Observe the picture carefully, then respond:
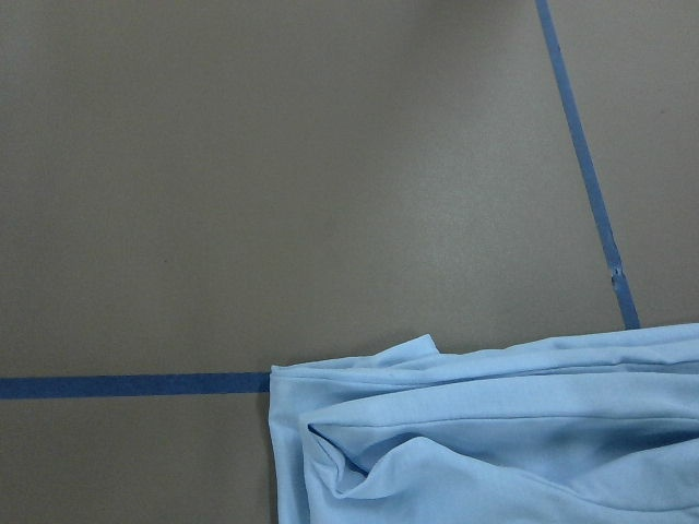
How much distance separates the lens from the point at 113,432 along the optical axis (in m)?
0.24

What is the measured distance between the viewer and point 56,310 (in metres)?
0.26

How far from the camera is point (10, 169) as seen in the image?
28.4cm

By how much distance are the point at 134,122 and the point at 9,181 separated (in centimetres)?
7.6

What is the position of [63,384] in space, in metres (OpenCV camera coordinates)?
(-0.138, 0.058, 0.244)

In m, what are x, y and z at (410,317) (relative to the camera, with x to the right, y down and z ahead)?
(0.033, 0.029, 0.280)

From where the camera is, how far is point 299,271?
0.924 feet

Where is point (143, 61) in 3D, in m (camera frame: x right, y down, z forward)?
(-0.132, -0.130, 0.324)

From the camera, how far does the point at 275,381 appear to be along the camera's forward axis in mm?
246

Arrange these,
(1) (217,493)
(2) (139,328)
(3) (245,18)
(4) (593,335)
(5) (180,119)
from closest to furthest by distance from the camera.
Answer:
1. (1) (217,493)
2. (2) (139,328)
3. (4) (593,335)
4. (5) (180,119)
5. (3) (245,18)

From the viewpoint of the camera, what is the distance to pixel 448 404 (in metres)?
0.24

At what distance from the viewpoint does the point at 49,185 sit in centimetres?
28.4

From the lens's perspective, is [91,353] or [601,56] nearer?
[91,353]

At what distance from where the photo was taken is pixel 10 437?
232 millimetres

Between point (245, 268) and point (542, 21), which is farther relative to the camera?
point (542, 21)

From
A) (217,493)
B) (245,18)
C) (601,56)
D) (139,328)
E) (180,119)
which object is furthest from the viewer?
(601,56)

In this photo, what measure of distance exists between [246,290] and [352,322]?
60 mm

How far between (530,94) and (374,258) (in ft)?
0.58

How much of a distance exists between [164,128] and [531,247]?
0.768ft

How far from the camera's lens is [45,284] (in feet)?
0.86

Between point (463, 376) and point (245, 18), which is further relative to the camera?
point (245, 18)

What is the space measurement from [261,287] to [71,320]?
9.6 cm

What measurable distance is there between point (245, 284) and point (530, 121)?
0.22 meters
